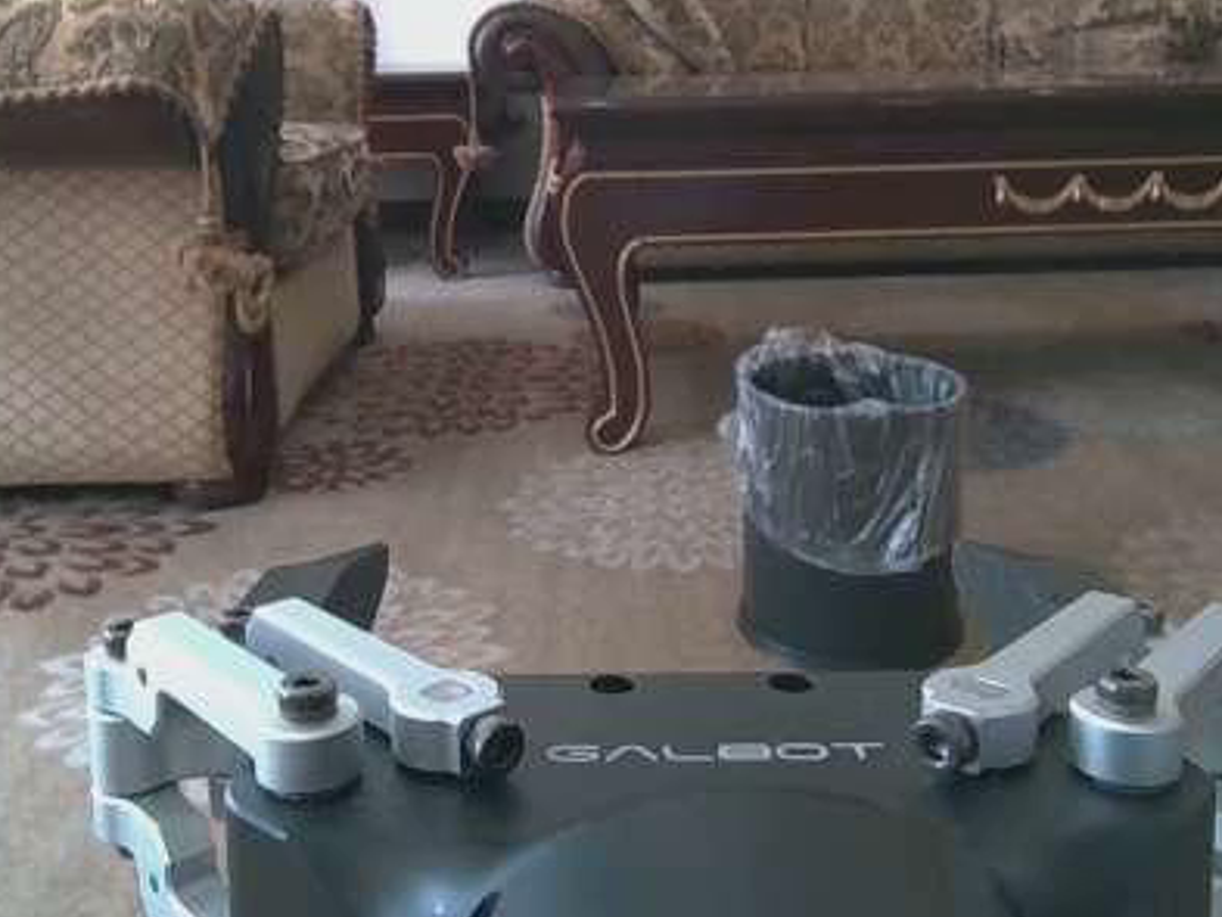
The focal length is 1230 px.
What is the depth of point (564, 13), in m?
2.79
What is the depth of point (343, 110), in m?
2.22
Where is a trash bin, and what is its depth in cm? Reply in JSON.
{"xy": [844, 427], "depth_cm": 109.1}
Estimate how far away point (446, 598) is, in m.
1.32
